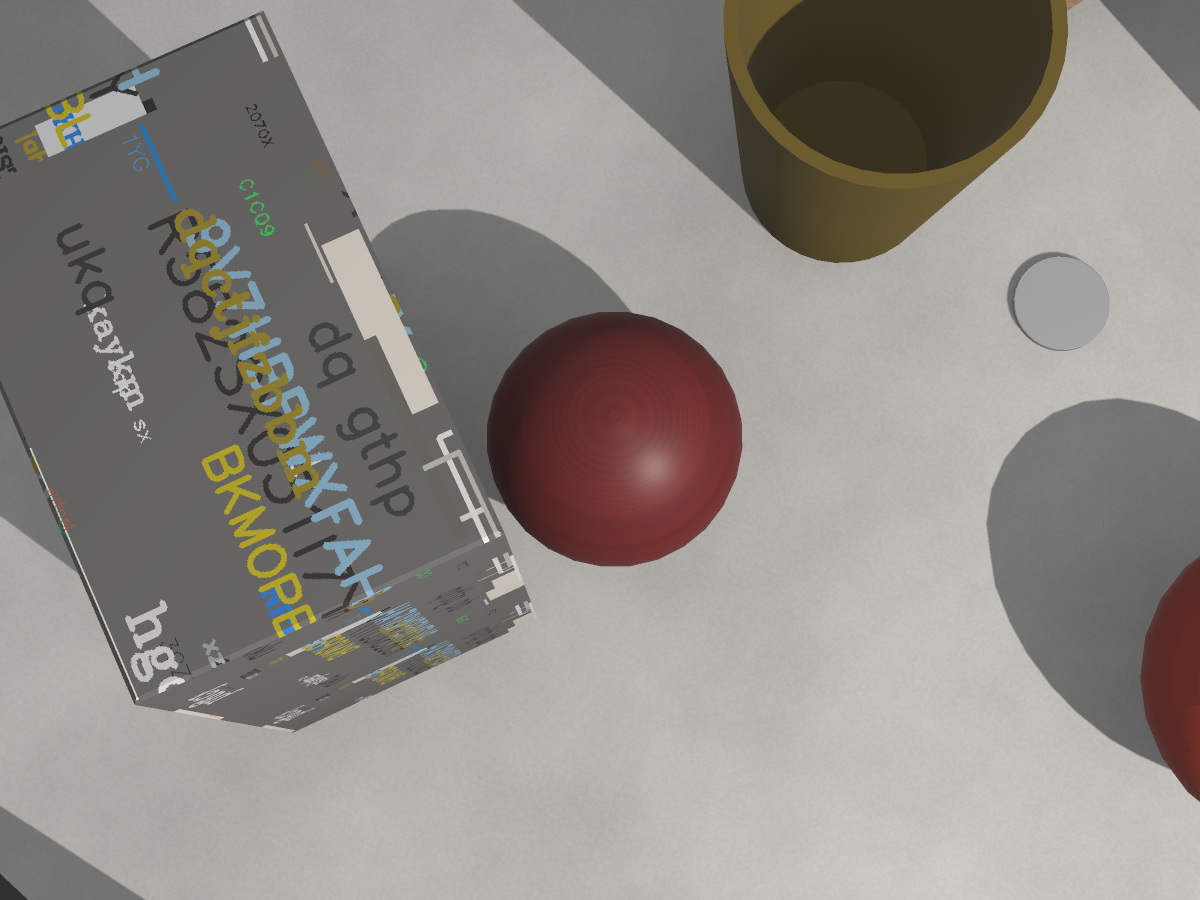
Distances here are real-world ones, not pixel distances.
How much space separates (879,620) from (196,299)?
0.214m

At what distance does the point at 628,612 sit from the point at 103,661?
12.2 cm

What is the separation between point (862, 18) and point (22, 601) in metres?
0.236

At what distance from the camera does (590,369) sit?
1.451ft

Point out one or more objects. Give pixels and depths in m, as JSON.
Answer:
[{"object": "cup", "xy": [880, 109], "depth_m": 0.503}, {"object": "box", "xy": [234, 398], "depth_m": 0.326}]

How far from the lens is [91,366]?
1.072 ft

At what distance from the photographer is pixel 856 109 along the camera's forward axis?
50.3 centimetres

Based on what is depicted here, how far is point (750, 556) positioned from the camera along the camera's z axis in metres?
0.490

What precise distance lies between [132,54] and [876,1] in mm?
181

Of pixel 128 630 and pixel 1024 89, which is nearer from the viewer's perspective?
pixel 128 630

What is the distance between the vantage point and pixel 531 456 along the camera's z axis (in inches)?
17.48

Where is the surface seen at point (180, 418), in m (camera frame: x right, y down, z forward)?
(-0.065, -0.005, 0.325)

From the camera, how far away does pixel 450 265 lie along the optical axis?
502mm

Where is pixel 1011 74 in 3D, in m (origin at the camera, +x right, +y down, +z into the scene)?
(0.085, -0.078, 0.435)

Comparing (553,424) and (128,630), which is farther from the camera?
(553,424)

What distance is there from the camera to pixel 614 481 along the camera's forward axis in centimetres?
43.9

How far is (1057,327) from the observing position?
497mm

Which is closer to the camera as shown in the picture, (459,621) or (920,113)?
(459,621)
